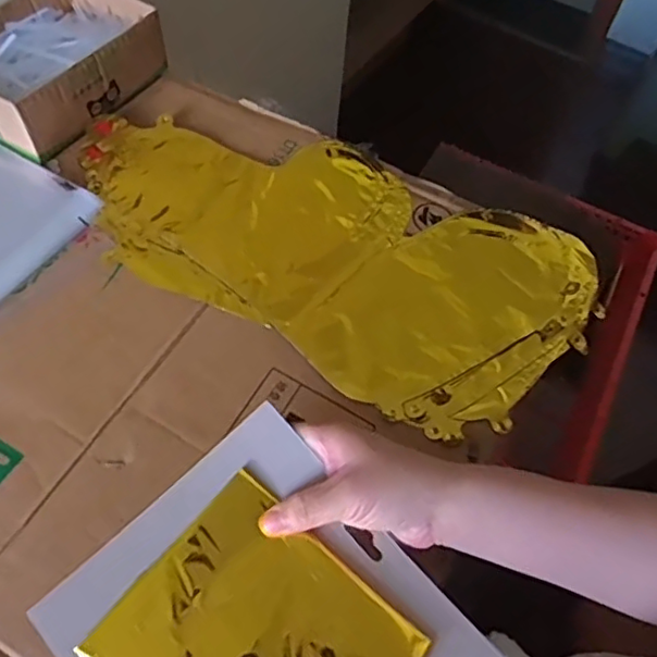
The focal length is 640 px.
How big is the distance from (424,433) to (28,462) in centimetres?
28.0

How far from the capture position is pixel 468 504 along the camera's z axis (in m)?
0.371

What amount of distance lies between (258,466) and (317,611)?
84 mm

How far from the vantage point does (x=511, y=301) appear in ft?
1.810

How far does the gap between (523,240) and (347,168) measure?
0.180 m

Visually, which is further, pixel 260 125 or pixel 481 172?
pixel 481 172

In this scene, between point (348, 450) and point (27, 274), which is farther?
point (27, 274)

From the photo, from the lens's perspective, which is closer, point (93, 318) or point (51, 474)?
point (51, 474)

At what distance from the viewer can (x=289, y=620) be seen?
1.164 feet

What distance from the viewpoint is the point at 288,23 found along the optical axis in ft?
4.530

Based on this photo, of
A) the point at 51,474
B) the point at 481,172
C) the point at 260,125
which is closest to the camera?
the point at 51,474

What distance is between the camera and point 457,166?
100.8 centimetres

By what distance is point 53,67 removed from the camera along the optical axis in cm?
57.4

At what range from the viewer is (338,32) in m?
1.371

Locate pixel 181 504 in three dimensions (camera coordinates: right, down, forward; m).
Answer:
(-0.084, 0.100, 0.379)

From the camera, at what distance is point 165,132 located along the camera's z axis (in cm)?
61.5

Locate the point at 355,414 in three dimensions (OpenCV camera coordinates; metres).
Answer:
(0.020, 0.064, 0.489)

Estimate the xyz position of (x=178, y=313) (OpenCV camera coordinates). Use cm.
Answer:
(-12.0, -1.3, 52.0)

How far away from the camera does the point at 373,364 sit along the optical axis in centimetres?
51.1

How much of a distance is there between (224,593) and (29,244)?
346 millimetres

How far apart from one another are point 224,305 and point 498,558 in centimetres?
27.5

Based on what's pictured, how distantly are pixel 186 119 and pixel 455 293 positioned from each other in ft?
1.052

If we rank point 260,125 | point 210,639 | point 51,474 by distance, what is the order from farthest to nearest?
point 260,125 > point 51,474 > point 210,639
